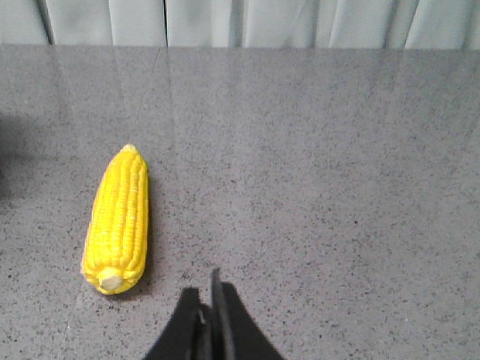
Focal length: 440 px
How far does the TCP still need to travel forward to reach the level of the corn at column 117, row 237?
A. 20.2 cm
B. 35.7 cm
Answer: A
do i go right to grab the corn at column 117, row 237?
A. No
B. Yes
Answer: A
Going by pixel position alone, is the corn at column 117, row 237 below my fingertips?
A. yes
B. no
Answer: B
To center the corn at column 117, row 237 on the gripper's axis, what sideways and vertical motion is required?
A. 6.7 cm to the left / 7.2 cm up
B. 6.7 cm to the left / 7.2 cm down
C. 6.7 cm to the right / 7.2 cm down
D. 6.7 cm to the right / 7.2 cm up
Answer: B
